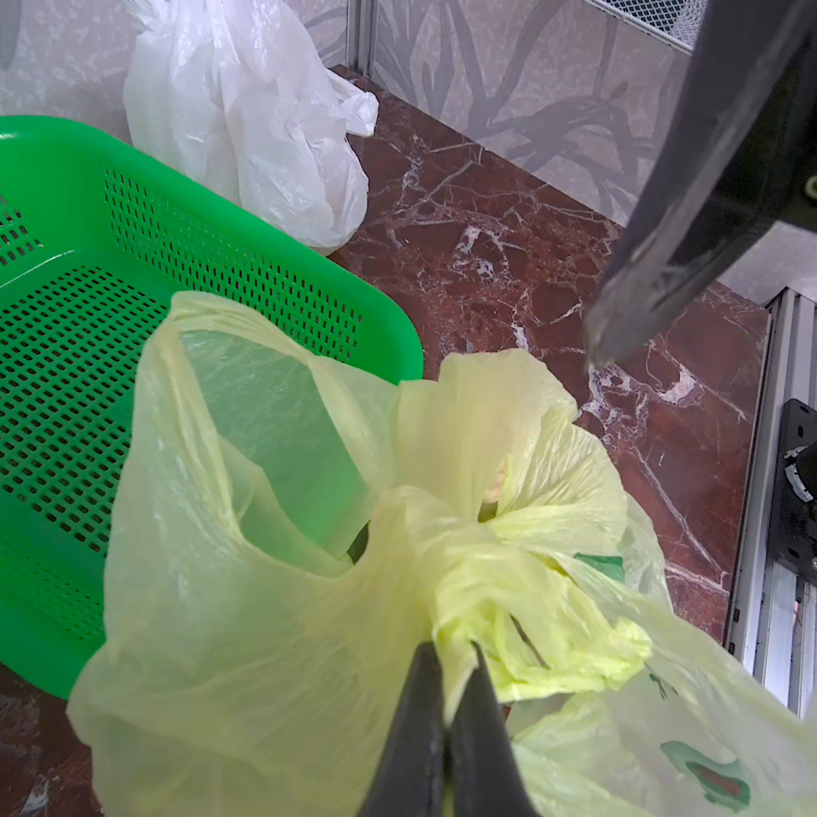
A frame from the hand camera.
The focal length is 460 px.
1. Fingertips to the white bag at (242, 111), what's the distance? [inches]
Roughly 15.0 inches
